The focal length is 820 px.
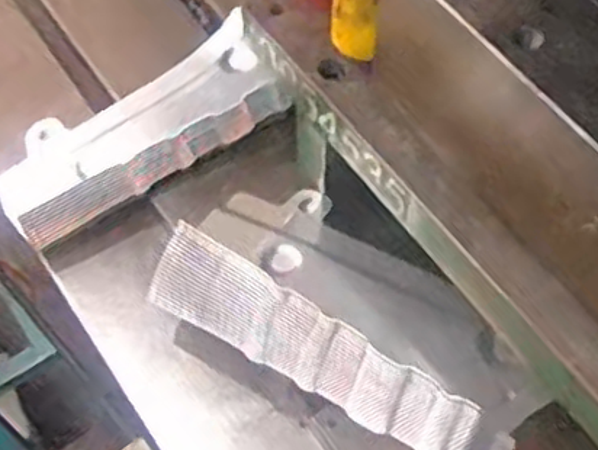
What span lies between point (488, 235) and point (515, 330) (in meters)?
0.07

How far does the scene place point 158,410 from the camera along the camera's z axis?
663mm

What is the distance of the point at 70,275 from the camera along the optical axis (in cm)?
72.2

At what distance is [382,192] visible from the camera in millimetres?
559

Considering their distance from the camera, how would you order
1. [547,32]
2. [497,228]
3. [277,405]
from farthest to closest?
[277,405] > [497,228] > [547,32]

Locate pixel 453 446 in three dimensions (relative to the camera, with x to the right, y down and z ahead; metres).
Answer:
(0.099, 0.142, 0.517)

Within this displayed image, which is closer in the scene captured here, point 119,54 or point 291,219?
point 291,219

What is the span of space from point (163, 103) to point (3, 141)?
187 millimetres

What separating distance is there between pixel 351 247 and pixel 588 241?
242 millimetres

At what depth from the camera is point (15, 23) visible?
850 millimetres

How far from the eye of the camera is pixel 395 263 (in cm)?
65.1

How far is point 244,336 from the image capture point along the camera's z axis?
1.964 ft

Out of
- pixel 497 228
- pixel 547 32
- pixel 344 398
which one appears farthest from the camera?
pixel 344 398

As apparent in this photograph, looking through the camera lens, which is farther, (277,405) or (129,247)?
(129,247)

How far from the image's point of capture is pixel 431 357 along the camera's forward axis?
1.909 ft

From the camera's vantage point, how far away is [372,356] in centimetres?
53.2

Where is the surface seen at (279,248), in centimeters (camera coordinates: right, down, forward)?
(-1.5, 1.8, 62.5)

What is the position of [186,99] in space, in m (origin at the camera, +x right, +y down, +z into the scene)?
(-0.107, -0.119, 0.782)

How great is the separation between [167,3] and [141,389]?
45.9cm

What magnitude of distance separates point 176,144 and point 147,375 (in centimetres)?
19.7

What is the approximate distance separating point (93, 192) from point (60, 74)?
193 mm

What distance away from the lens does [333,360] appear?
0.56 meters

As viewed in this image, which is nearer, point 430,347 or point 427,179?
point 427,179
